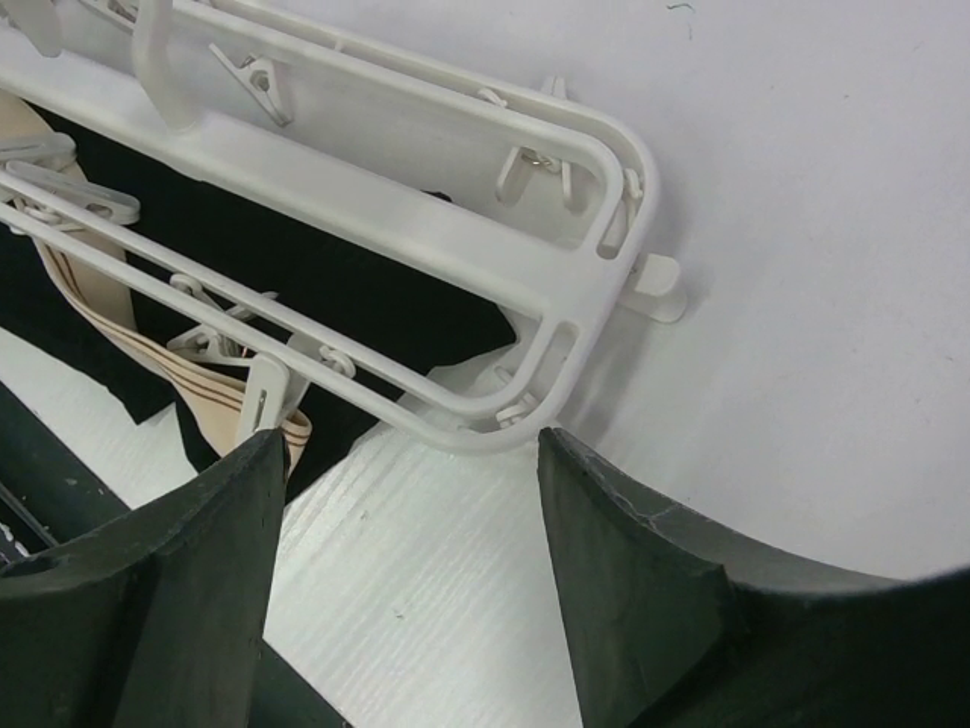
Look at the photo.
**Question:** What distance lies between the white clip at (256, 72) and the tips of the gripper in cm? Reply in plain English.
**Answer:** It's 22.7 cm.

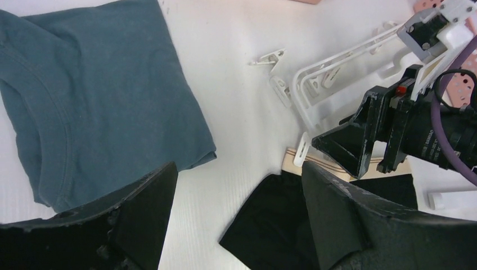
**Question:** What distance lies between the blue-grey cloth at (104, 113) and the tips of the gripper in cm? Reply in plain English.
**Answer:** It's 21.4 cm.

